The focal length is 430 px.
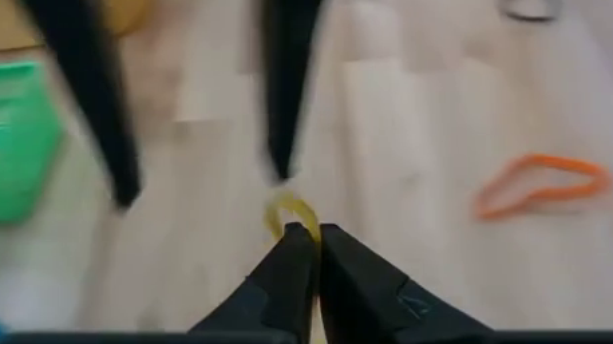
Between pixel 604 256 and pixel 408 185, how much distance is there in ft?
0.350

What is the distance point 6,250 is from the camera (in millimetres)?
277

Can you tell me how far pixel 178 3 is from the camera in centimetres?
41.2

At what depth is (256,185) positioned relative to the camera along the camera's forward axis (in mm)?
287

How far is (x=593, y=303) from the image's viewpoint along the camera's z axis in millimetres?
227

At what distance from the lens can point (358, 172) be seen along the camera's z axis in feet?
0.935

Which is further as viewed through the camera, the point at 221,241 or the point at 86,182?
the point at 86,182

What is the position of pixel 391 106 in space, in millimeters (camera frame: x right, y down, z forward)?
(60, -47, 313)

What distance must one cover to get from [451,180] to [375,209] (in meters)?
0.051

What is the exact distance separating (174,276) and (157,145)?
106 millimetres

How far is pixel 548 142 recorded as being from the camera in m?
0.283

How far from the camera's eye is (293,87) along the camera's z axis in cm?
10.7

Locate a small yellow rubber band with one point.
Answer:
[293, 212]

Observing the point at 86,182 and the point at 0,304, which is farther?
the point at 86,182

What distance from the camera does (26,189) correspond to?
0.944 ft

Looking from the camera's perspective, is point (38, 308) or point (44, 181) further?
point (44, 181)

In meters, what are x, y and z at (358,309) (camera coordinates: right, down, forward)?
(0.008, 0.022, 0.070)

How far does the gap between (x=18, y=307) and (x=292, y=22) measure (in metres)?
0.260
